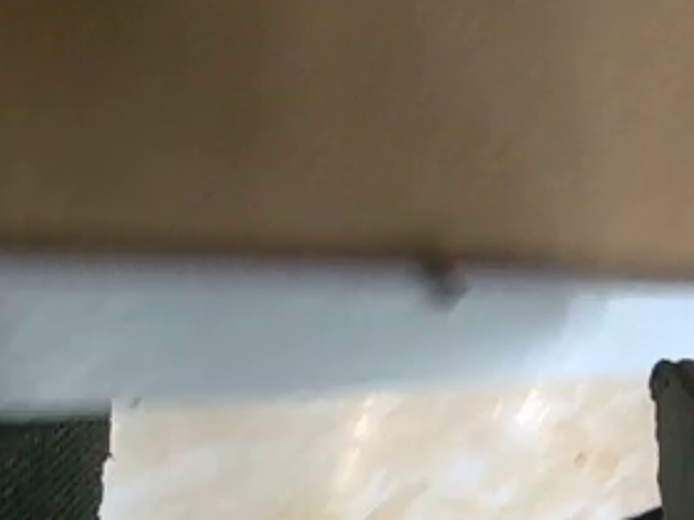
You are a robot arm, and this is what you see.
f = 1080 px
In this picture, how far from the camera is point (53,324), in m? Maybe 0.141 meters.
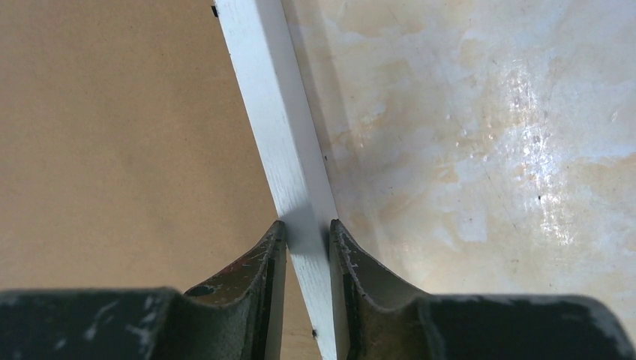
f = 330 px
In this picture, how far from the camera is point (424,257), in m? Maybe 0.154 meters.
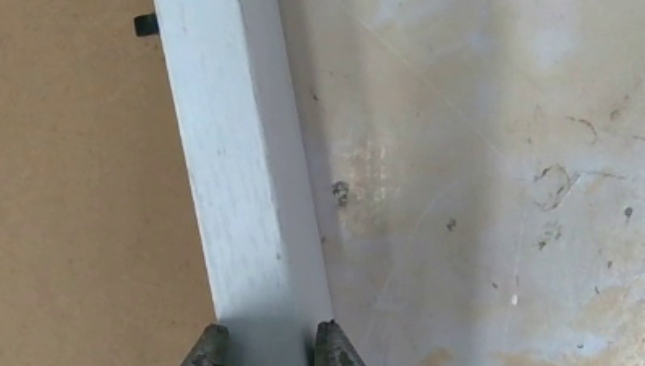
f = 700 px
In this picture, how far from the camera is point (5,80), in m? Maybe 0.167 meters.
